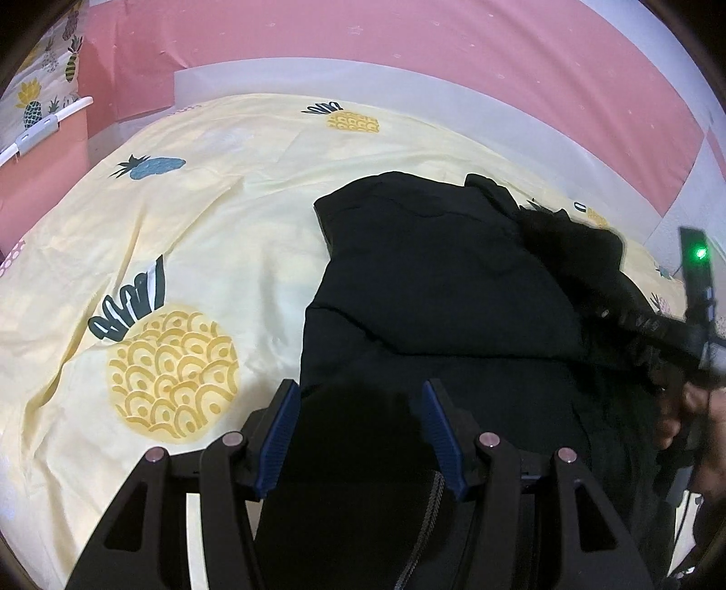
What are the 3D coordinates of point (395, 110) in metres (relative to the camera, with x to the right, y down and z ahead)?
(0.089, -0.502, 0.560)

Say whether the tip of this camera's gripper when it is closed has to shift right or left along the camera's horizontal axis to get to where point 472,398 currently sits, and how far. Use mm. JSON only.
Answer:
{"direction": "right", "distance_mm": 74}

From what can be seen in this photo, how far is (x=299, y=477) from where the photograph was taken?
0.12 m

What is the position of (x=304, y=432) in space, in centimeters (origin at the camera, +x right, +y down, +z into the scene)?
(-2.9, 6.3, 13.7)

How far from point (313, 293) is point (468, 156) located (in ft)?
1.66

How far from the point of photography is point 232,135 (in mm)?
407

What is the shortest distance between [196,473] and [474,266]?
0.23 metres

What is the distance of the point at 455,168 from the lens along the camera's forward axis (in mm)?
453

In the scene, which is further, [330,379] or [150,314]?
[150,314]

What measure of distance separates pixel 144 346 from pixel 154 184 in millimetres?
275

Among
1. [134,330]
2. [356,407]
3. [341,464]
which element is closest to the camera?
[341,464]

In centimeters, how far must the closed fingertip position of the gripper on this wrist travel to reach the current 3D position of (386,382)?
3.7

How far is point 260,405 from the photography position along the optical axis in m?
0.16

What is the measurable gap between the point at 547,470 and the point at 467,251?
20.2 centimetres

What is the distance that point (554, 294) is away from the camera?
0.21 meters

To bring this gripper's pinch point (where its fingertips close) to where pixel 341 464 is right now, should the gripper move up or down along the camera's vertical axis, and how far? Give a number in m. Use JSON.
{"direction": "down", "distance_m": 0.043}

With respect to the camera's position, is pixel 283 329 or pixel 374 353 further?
pixel 283 329

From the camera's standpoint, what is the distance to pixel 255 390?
0.549 ft

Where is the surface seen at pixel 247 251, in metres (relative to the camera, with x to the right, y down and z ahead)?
(-0.106, -0.058, 0.245)

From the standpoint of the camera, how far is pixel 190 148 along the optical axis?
1.204 feet

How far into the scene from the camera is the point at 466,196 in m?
0.33

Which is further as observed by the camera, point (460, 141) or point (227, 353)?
point (460, 141)

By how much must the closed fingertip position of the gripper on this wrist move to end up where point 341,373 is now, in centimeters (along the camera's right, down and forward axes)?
(-1.0, 0.1, 3.0)

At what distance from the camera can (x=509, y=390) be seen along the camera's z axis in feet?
0.57

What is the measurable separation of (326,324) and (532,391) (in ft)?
0.53

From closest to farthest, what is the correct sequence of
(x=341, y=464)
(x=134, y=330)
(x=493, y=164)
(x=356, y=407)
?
(x=341, y=464) < (x=356, y=407) < (x=134, y=330) < (x=493, y=164)

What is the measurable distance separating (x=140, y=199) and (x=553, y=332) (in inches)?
19.45
